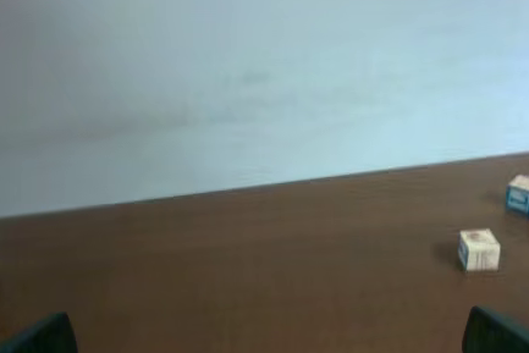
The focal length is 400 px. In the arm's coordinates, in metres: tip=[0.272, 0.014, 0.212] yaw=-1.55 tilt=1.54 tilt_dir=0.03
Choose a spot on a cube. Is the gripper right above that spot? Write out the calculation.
Cube: at (479, 244)
Spot straight below the gripper: below the image
Gap right in the image ≈ 0.184 m
Gap up in the image ≈ 0.261 m
Image right, in the arm's axes = (cos(yaw), sin(yaw)) = (cos(-1.55), sin(-1.55)) = (0.021, -1.000)
Image up, in the arm's axes = (-sin(yaw), cos(yaw)) = (1.000, 0.021)
Move = gap right · image right + gap up · image up = 0.184 · (0.021, -1.000) + 0.261 · (1.000, 0.021) = (0.265, -0.179) m
Goal = tip + move = (0.272, 0.014) + (0.265, -0.179) = (0.537, -0.165) m
Length of the move = √(0.265² + (-0.179)²) = 0.320 m
Lined up (within 0.02 m)? 0.320 ≥ 0.02, so no
